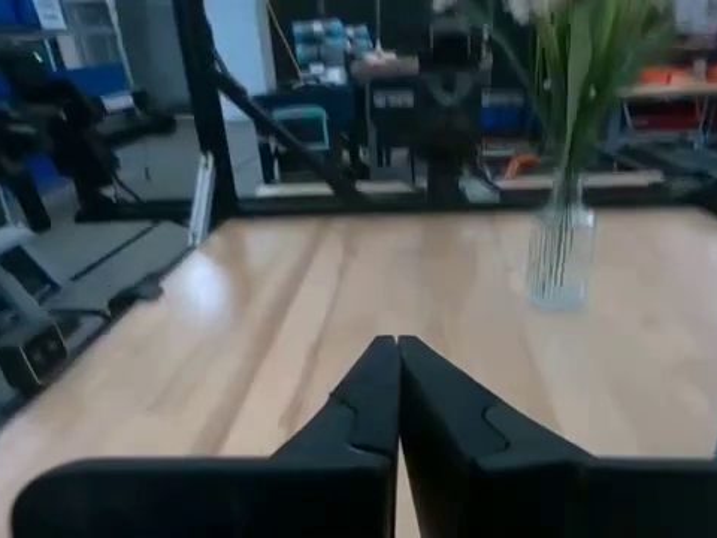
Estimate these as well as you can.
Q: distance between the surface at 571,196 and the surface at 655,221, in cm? roughly 31.7 cm
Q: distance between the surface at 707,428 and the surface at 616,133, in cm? roughly 321.7 cm
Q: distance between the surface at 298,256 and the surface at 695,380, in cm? roughly 43.9 cm
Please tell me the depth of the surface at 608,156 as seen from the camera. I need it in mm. That's 2279 mm.
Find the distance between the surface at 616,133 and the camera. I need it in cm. The camera is 305.7 cm from the surface at 616,133.
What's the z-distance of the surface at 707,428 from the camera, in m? It's roughly 0.324 m from the lens.
